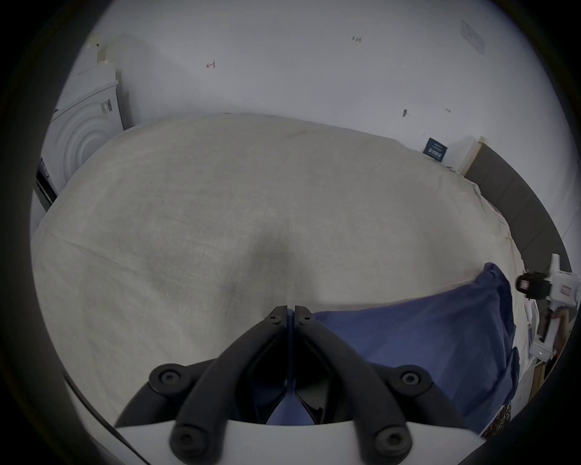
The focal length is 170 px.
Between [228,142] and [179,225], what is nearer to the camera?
[179,225]

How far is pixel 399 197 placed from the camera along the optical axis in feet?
1.084

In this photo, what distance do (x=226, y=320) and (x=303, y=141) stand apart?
1.517ft

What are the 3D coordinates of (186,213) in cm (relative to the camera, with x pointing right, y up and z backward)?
(-15.5, 2.8, -22.3)

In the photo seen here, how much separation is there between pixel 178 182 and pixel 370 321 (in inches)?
14.51

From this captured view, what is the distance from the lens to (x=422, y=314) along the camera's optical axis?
16.7cm

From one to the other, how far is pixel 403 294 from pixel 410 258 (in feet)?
0.226

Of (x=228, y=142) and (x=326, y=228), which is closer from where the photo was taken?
(x=326, y=228)

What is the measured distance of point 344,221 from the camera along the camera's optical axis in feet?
0.832

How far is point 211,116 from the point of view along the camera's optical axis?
0.577 m

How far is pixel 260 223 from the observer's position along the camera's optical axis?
0.229 meters

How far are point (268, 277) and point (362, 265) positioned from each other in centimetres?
12.2

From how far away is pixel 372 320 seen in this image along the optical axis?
0.159 meters

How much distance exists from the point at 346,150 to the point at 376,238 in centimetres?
32.2

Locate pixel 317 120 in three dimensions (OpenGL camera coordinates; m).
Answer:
(0.129, 0.545, -0.709)

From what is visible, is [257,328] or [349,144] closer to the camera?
[257,328]

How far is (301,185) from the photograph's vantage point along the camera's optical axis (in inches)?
11.63

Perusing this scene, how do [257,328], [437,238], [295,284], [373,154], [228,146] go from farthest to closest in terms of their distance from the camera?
[373,154], [228,146], [437,238], [295,284], [257,328]

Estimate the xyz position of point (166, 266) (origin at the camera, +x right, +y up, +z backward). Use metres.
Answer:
(-0.152, -0.041, -0.172)

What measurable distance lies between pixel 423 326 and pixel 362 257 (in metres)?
0.129

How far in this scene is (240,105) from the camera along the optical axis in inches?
26.08

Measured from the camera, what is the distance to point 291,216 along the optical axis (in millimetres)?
245

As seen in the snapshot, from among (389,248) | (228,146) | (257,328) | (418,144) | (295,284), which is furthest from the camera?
(418,144)
